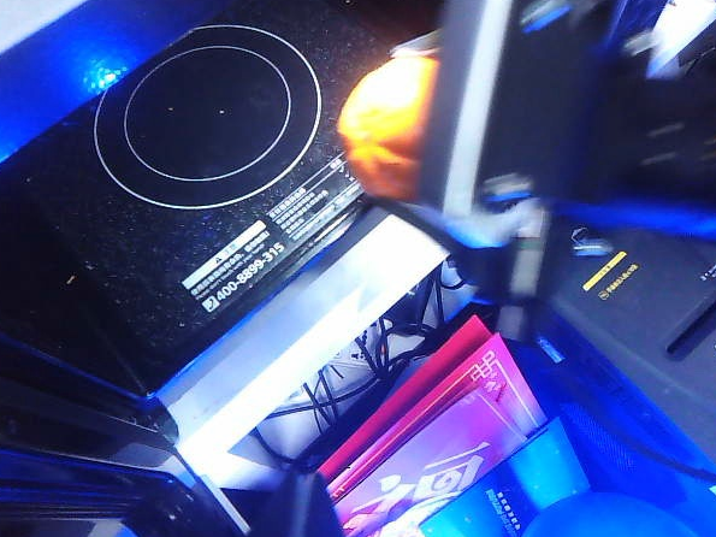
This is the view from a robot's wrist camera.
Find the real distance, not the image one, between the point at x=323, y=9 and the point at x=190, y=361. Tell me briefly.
~10.9 inches
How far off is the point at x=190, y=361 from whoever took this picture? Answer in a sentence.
The point at x=190, y=361 sits about 12.5 inches away.
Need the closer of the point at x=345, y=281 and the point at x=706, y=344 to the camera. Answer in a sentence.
That's the point at x=345, y=281.
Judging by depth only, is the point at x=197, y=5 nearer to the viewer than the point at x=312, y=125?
yep
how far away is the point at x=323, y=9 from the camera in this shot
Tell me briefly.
Roughly 16.2 inches from the viewpoint.
